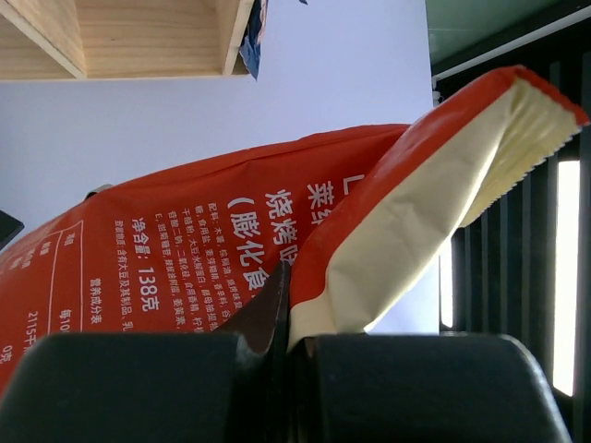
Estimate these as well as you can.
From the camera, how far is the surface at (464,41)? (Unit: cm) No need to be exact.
180cm, roughly.
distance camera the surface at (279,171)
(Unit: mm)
Looks like 135mm.
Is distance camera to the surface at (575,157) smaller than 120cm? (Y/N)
N.
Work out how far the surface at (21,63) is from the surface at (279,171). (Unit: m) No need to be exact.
About 0.58m.
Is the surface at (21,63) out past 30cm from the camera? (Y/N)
Y.
